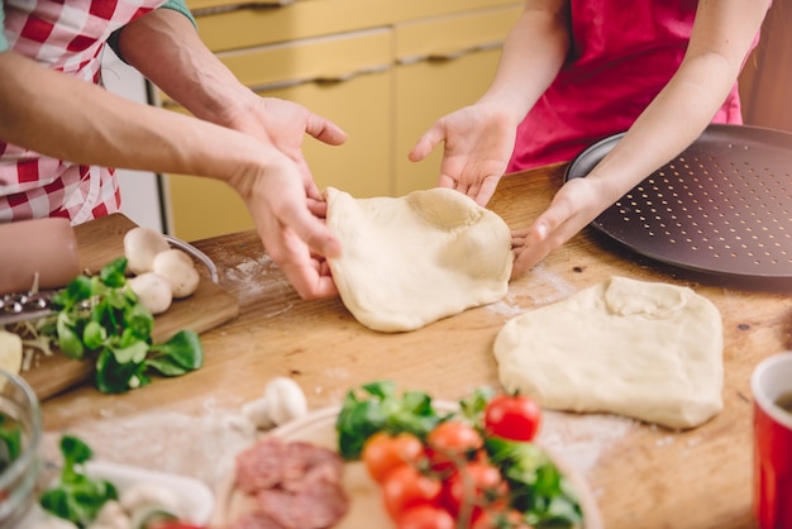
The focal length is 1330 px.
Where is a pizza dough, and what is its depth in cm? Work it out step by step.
Location: (619, 353)
Edge pixels: (495, 348), (720, 358)
Span in pixels = sqrt((720 - 495)^2 + (358 - 348)^2) = 225 px
Real span ≈ 19.4 cm
Depth = focal length * real span / span in pixels = 1330 * 19.4 / 225 = 114.7 cm
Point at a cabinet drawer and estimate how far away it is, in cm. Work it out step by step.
Location: (309, 60)
Edge pixels: (160, 93), (392, 44)
Span in pixels = sqrt((392 - 160)^2 + (93 - 44)^2) = 237 px
Real span ≈ 39.1 cm
Depth = focal length * real span / span in pixels = 1330 * 39.1 / 237 = 219.4 cm
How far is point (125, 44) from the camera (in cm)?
139.5
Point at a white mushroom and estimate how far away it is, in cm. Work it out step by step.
Location: (277, 404)
Edge pixels: (248, 419), (301, 391)
Span in pixels = sqrt((301 - 248)^2 + (419 - 391)^2) = 60 px
Real span ≈ 4.8 cm
Depth = focal length * real span / span in pixels = 1330 * 4.8 / 60 = 106.4 cm
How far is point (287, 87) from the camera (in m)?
2.19
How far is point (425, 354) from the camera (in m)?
1.17
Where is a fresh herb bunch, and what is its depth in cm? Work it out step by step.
Location: (117, 332)
Edge pixels: (56, 294), (184, 373)
Span in pixels = sqrt((184 - 56)^2 + (373 - 294)^2) = 150 px
Real span ≈ 12.8 cm
Depth = focal length * real span / span in pixels = 1330 * 12.8 / 150 = 113.5 cm
